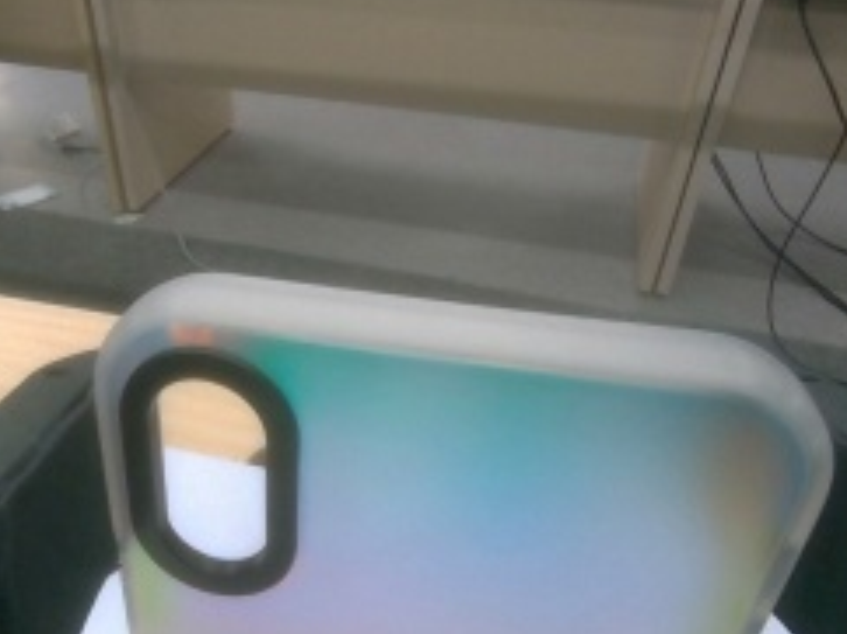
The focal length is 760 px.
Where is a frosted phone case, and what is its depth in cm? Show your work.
Position in the image: (551, 492)
Endpoints: (117, 516), (813, 516)
Apparent size = 813 - 117 = 696 px
Physical size ≈ 6.9 cm
Distance = focal length · physical size / apparent size = 760 · 6.9 / 696 = 7.5 cm
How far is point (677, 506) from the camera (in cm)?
7.2
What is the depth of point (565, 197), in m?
1.883
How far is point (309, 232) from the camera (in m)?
1.714
